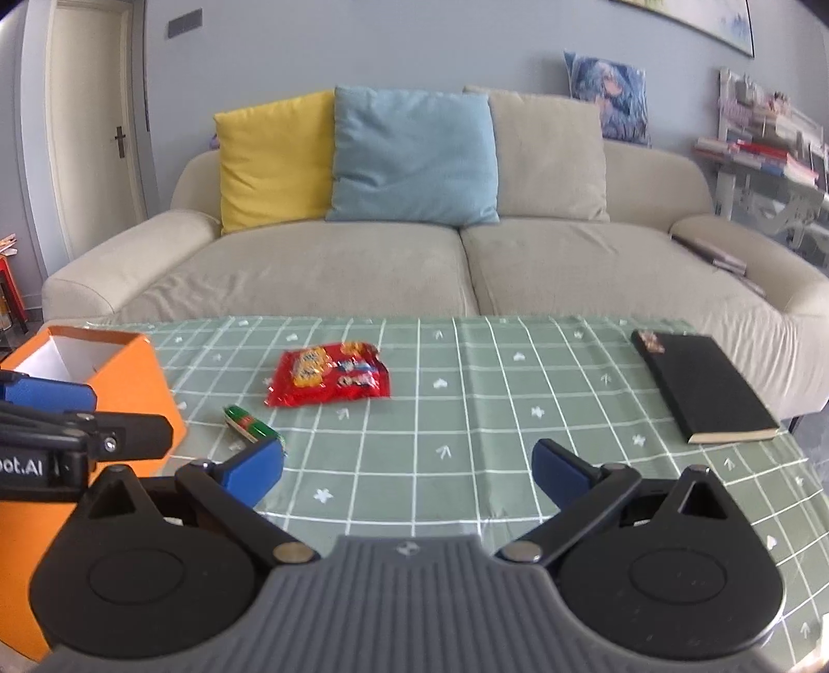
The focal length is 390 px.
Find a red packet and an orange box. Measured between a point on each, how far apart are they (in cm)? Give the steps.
Red packet: at (332, 372), depth ~ 38.7 cm
Orange box: at (116, 363), depth ~ 24.5 cm
Gap across the image ~ 15.7 cm
Depth gap = 38.7 - 24.5 = 14.2 cm
Total distance = sqrt(gap across the image**2 + depth gap**2) = sqrt(15.7**2 + 14.2**2) = 21.2 cm
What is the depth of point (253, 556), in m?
0.06
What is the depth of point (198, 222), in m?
1.03
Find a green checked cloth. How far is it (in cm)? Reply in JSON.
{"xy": [436, 458], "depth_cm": 31.8}
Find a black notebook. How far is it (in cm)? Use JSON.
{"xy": [712, 403], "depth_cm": 32.6}
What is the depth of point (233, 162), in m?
0.98
